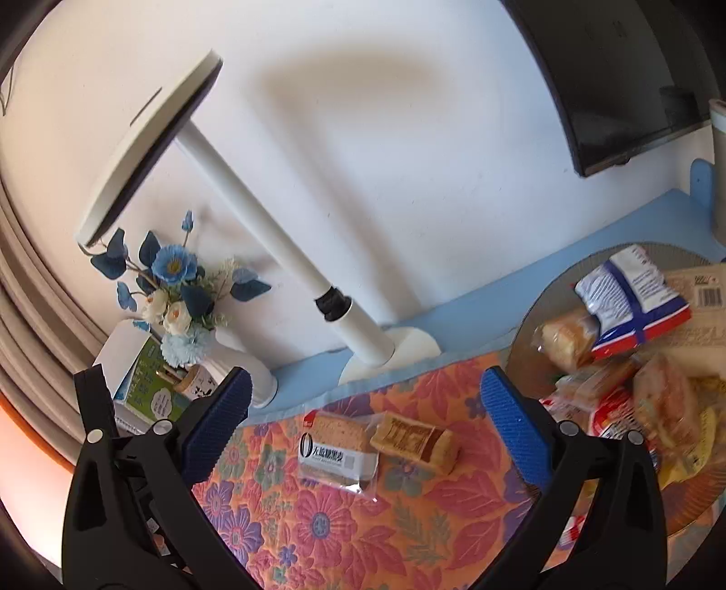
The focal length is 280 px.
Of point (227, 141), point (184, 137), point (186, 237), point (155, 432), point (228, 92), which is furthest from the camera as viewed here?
point (186, 237)

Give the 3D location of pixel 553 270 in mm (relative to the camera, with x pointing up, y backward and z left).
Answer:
(28, -333, -274)

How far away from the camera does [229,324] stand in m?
0.479

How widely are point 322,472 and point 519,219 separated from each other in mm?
411

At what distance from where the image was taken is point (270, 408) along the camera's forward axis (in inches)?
18.50

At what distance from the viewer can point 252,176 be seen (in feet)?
1.020

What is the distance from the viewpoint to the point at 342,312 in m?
0.342

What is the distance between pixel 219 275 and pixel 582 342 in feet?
1.523

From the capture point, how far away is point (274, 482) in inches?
12.78

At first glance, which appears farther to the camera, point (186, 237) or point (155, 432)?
point (186, 237)

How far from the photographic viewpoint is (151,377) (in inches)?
18.57

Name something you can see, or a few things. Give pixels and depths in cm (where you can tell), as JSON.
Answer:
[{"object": "blue-and-white packet", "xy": [631, 295]}, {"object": "wrapped bun", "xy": [565, 338], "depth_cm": 18.7}, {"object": "round tray", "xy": [536, 318], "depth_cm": 23.0}]

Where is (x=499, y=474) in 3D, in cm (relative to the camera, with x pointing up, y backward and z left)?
(-17.3, -19.7, -12.8)

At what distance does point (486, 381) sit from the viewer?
0.331 feet

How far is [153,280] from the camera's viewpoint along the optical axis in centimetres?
36.4

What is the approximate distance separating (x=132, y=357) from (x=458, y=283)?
24.91 inches

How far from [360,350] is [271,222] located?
20.1 centimetres

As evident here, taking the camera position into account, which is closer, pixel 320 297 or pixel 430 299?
pixel 320 297
